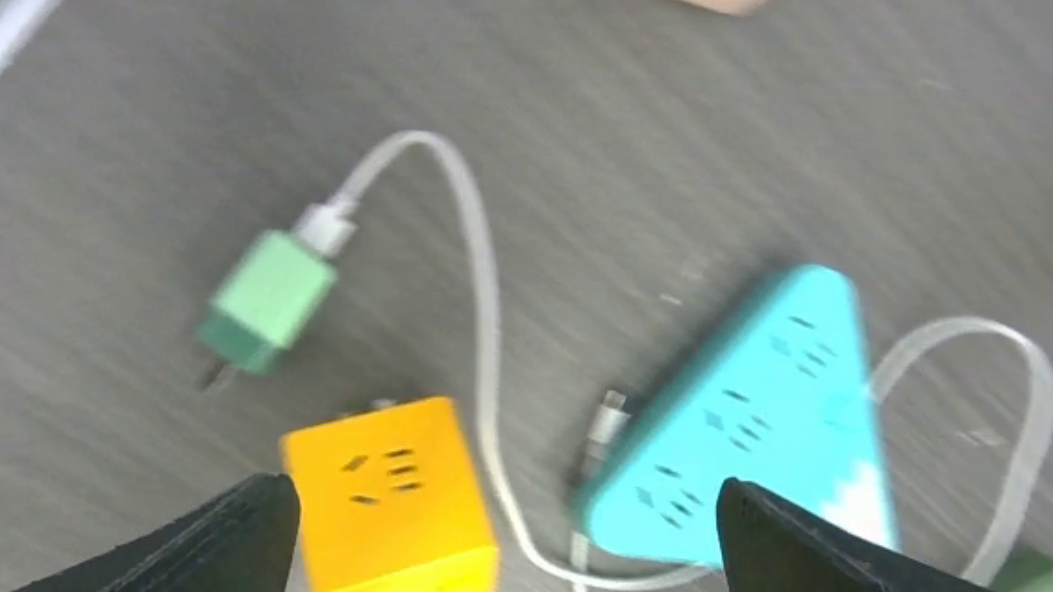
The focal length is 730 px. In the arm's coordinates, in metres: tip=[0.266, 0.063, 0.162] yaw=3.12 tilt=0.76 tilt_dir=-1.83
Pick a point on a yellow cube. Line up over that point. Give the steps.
Yellow cube: pixel (396, 531)
Where the gripper would land: (441, 412)
Offset right in the image ≈ -0.018 m
Offset up in the image ≈ -0.033 m
Image right, in the arm's axes = (cos(yaw), sin(yaw)) = (cos(3.12), sin(3.12)) = (-1.000, 0.022)
Image up, in the arm's axes = (-sin(yaw), cos(yaw)) = (-0.022, -1.000)
Move = offset right · image right + offset up · image up = -0.018 · (-1.000, 0.022) + (-0.033) · (-0.022, -1.000) = (0.019, 0.033) m
New position = tip + move = (0.266, 0.063) + (0.019, 0.033) = (0.285, 0.096) m
Length of the move = √(0.019² + 0.033²) = 0.038 m
Lined up before moving (within 0.02 m)? 0.038 ≥ 0.02, so no
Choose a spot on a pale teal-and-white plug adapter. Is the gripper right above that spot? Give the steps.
Pale teal-and-white plug adapter: pixel (260, 309)
Where the gripper would land: (441, 412)
Offset right in the image ≈ -0.059 m
Offset up in the image ≈ 0.036 m
Image right, in the arm's axes = (cos(yaw), sin(yaw)) = (cos(3.12), sin(3.12)) = (-1.000, 0.022)
Image up, in the arm's axes = (-sin(yaw), cos(yaw)) = (-0.022, -1.000)
Move = offset right · image right + offset up · image up = -0.059 · (-1.000, 0.022) + 0.036 · (-0.022, -1.000) = (0.058, -0.037) m
New position = tip + move = (0.266, 0.063) + (0.058, -0.037) = (0.324, 0.026) m
Length of the move = √(0.058² + (-0.037)²) = 0.069 m
Lined up (within 0.02 m)? 0.069 ≥ 0.02, so no
